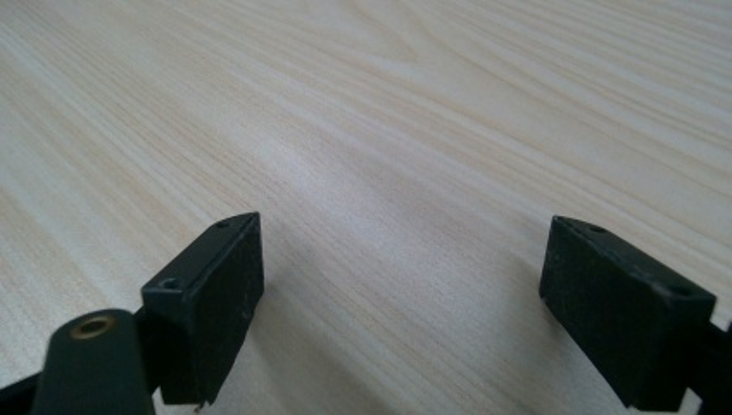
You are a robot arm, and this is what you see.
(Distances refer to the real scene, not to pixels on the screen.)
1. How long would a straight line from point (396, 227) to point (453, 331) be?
3.3 cm
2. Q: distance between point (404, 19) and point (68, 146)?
13.8 cm
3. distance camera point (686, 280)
6.2 cm
